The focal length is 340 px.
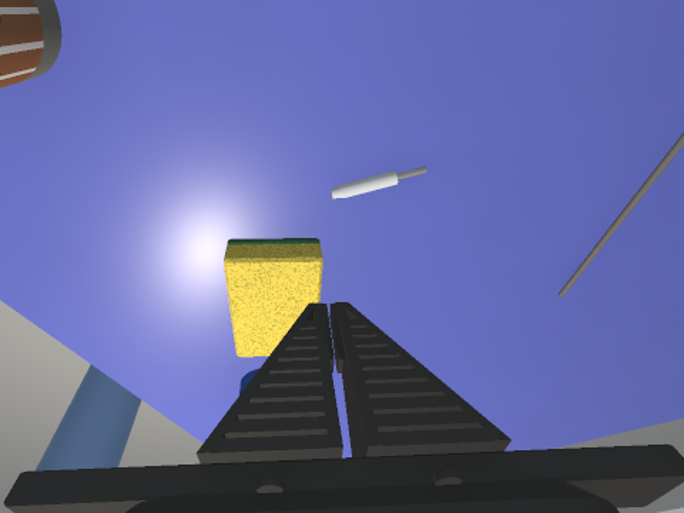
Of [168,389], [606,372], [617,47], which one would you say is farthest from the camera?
[606,372]

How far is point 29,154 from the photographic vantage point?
16.3cm

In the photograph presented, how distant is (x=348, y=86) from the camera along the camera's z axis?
0.572ft

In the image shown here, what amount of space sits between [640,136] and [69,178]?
332 millimetres

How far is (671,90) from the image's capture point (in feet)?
0.68

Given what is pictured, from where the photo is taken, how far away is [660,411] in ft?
1.49

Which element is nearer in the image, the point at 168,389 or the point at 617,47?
the point at 617,47

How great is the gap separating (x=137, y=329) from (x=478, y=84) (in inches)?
11.15

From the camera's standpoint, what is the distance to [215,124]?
173mm

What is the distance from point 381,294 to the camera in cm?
26.7

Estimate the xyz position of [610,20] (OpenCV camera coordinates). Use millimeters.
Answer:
(126, -113, 180)

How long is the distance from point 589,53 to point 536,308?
7.48 inches

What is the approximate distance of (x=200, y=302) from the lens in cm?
24.4

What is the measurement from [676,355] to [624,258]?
179 mm

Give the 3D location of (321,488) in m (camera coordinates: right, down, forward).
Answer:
(-0.005, 0.045, 0.065)

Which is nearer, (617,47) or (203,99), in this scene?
(203,99)

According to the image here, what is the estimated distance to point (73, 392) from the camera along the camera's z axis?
131.1cm
